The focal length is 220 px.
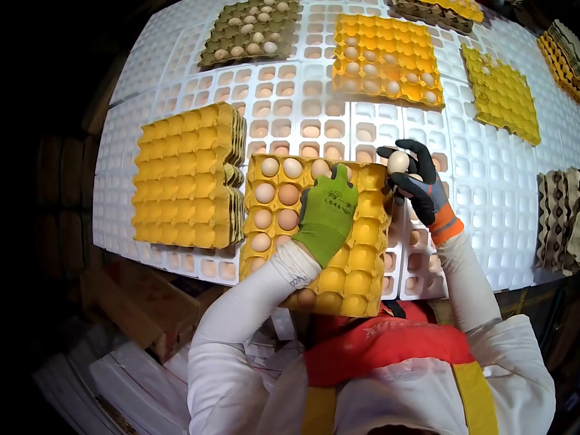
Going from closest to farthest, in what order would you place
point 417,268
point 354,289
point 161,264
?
1. point 354,289
2. point 417,268
3. point 161,264

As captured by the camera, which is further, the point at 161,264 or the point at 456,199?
the point at 161,264

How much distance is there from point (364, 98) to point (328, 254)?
15.13 inches

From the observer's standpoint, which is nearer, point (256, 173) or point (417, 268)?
point (256, 173)

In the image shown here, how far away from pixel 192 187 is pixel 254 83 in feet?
1.065

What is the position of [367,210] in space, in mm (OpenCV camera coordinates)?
(145, -12, 400)

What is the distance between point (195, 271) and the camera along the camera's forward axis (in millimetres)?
550

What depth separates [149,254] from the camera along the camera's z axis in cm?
59.2

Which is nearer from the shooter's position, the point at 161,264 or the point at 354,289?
the point at 354,289

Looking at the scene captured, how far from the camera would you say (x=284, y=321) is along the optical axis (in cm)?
137.9

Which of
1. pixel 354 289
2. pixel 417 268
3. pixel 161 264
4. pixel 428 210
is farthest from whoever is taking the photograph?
pixel 161 264

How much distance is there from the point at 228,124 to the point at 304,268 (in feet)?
1.061

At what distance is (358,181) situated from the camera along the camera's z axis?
15.27 inches

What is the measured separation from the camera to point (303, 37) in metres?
0.480

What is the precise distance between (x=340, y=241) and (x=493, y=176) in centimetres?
49.6

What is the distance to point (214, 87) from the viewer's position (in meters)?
0.534

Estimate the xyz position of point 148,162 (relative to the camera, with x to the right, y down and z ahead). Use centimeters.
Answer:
(-34.3, -12.5, 44.2)

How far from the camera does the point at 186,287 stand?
48.57 inches

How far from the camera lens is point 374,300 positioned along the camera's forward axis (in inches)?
15.53

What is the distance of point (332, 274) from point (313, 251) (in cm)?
16.5

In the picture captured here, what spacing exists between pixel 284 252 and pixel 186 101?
0.581 m

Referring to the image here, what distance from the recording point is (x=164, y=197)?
42.7 centimetres

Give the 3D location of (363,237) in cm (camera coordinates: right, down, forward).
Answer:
(14.3, 4.0, 42.0)
